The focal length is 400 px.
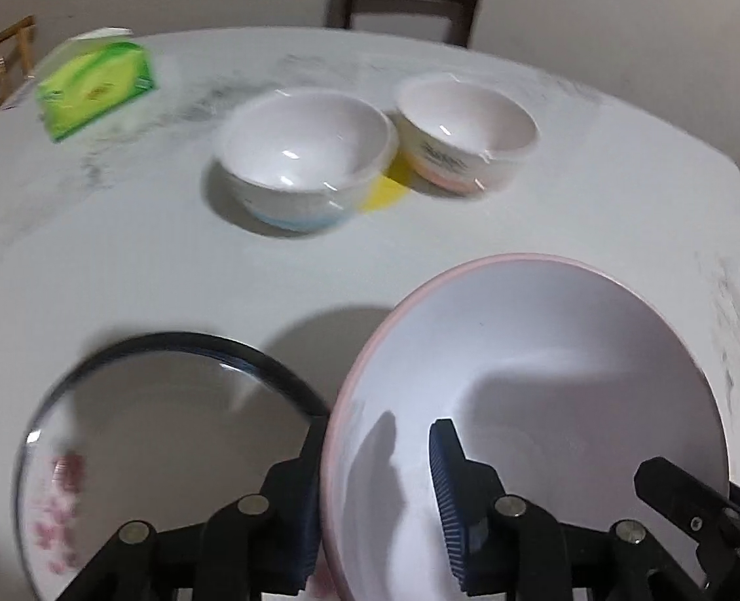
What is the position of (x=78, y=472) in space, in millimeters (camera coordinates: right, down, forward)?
(-157, 89, 158)

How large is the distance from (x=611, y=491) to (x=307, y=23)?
1.194 metres

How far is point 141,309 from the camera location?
23.2cm

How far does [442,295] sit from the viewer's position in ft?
0.430

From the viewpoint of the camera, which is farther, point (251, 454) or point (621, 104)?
point (621, 104)

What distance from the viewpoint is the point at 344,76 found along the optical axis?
40.3 centimetres

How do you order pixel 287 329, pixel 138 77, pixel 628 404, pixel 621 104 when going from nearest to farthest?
pixel 628 404, pixel 287 329, pixel 138 77, pixel 621 104

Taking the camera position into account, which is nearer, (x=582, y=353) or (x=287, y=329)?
(x=582, y=353)

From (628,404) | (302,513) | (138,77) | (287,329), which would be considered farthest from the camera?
(138,77)

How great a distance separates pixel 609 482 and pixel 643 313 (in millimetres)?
77

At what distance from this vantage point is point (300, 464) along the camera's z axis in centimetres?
9.3

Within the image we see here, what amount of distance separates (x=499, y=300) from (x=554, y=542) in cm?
9.8

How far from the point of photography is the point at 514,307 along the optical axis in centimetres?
15.0

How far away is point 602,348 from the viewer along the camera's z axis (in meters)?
0.153

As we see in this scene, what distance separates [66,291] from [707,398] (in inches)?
14.95

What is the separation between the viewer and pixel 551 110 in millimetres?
425

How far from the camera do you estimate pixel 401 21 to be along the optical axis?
0.898 meters

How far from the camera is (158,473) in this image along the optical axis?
17.4cm

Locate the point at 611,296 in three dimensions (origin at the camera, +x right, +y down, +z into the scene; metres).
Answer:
(0.097, -0.003, 0.141)

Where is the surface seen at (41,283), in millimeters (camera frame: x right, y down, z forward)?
(-253, -17, 233)

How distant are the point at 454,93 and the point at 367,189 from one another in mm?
151

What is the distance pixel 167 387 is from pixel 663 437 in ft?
0.784

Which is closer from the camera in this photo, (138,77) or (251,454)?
(251,454)
